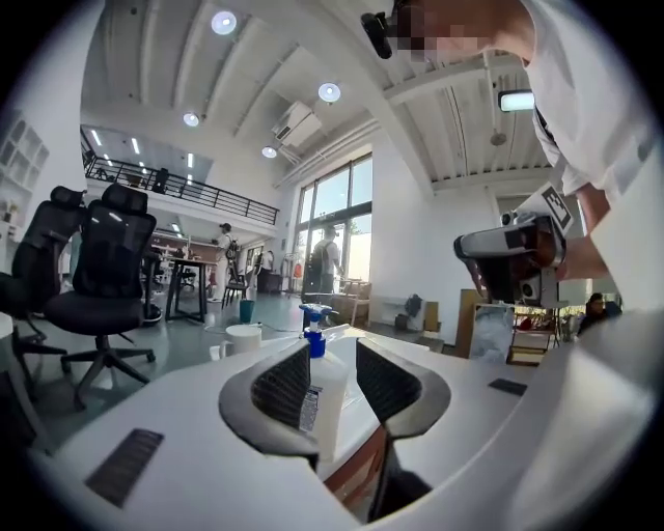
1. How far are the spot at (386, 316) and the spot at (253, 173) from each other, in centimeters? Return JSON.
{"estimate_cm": 711.9}
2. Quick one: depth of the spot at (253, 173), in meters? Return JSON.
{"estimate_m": 5.719}
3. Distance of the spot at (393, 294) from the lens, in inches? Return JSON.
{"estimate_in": 111.5}
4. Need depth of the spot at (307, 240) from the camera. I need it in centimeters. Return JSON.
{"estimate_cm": 543.3}
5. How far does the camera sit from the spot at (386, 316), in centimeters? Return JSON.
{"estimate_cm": 279.4}
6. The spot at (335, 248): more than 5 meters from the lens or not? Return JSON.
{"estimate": false}
